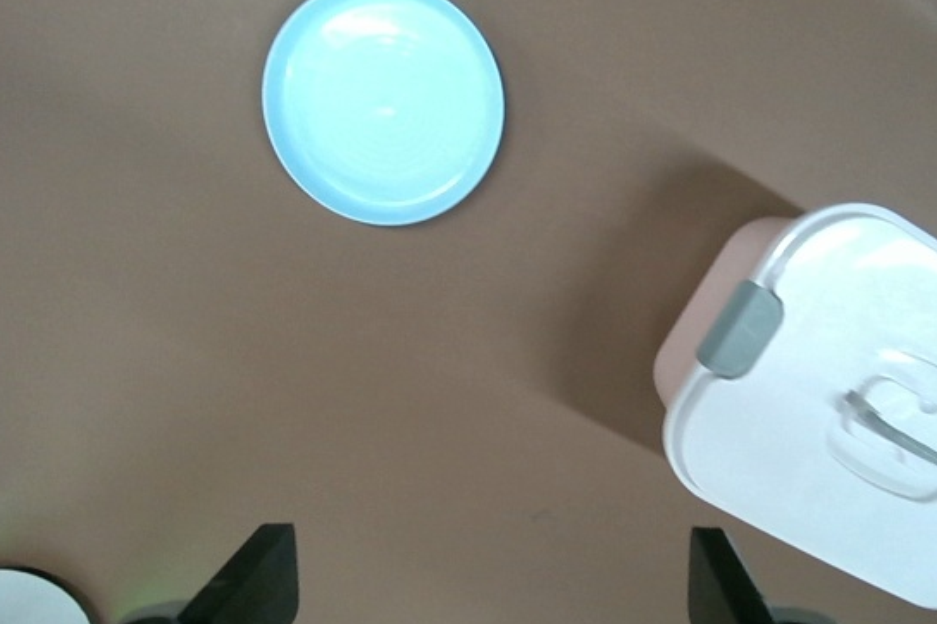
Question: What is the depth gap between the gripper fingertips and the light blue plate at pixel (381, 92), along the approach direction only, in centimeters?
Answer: It's 38.4 cm.

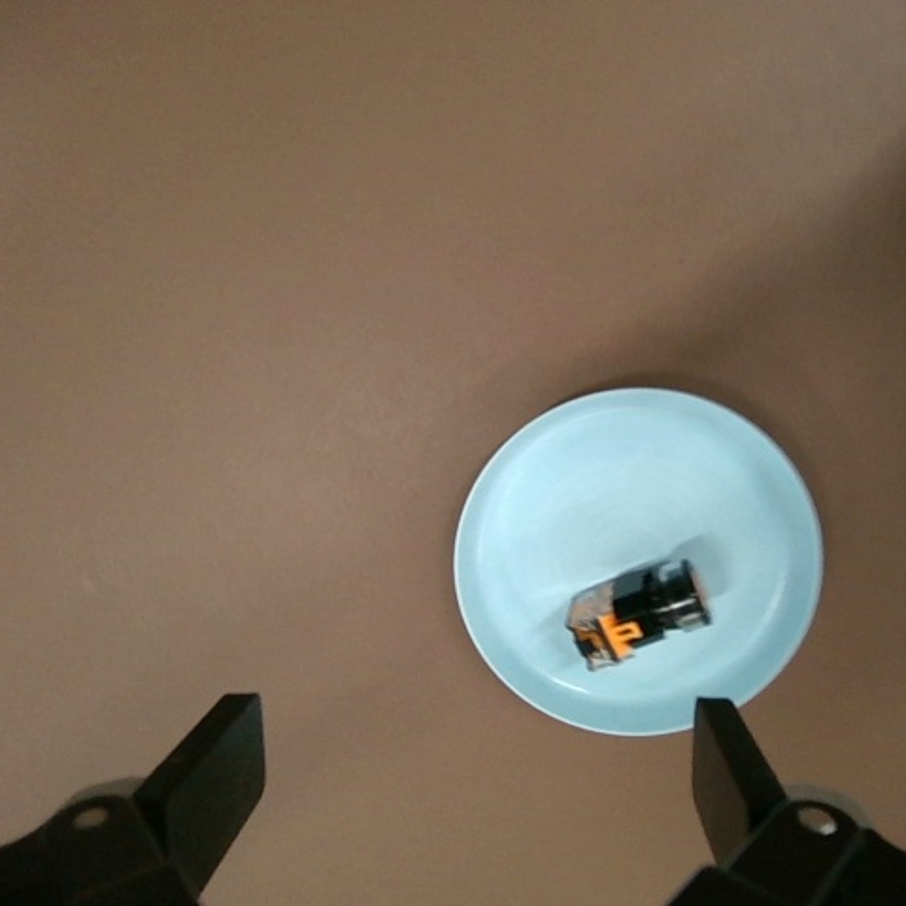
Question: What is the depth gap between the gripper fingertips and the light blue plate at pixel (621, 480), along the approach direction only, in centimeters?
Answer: It's 21.8 cm.

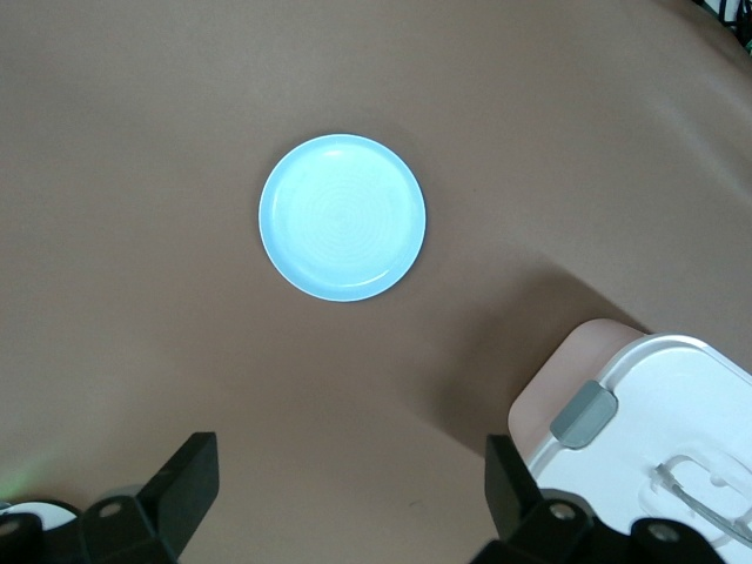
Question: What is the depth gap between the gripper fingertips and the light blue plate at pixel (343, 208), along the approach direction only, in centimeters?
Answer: It's 36.6 cm.

